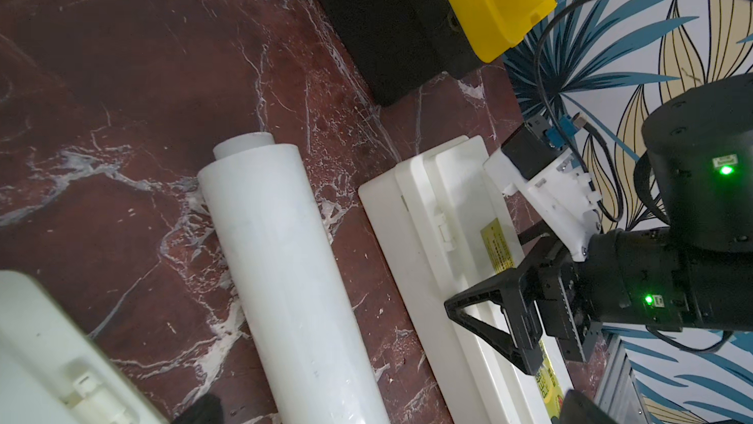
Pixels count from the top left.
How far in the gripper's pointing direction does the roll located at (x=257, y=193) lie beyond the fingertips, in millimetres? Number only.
129
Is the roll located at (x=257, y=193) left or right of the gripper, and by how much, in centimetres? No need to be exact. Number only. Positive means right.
-8
